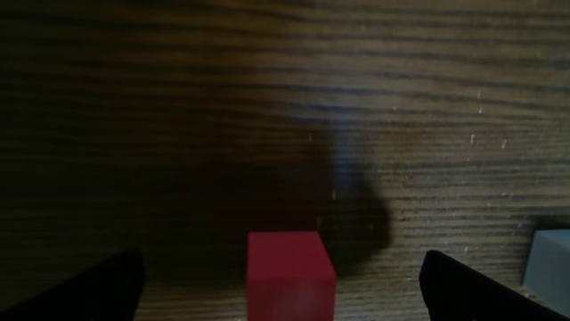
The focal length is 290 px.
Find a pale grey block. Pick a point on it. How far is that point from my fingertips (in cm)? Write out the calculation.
Where the fingertips would meet: at (279, 268), depth ≈ 9.6 cm
Pale grey block: at (547, 275), depth ≈ 11.1 cm
Ahead = object depth - fingertip depth = 11.1 - 9.6 = 1.5 cm
Right of the fingertips ≈ 10.4 cm
Down from the fingertips ≈ 0.9 cm
Straight-line distance = √(ahead² + right² + down²) = √(1.5² + 10.4² + 0.9²) = 10.5 cm
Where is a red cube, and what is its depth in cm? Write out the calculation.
Pixel: (291, 275)
Edges: (247, 276), (335, 276)
Size in pixels = 335 - 247 = 88 px
True size ≈ 2.4 cm
Depth = focal length · true size / size in pixels = 290 · 2.4 / 88 = 7.9 cm
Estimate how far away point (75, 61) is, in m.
0.089
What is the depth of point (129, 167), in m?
0.097
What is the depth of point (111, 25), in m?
0.088
